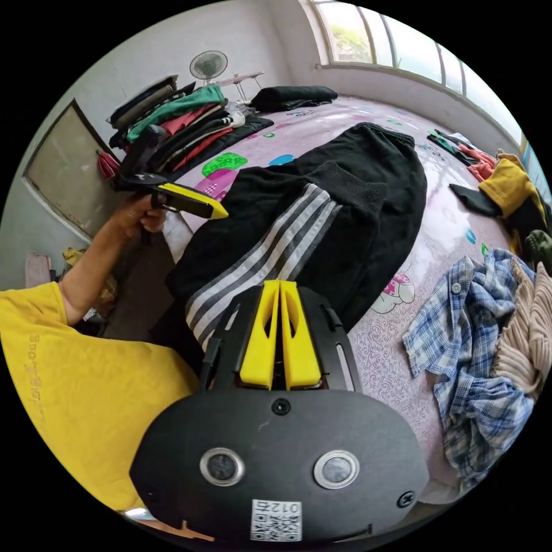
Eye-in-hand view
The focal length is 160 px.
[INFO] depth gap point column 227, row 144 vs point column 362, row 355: 15 in
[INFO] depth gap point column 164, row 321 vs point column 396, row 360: 13 in
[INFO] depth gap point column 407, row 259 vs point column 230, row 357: 6 in
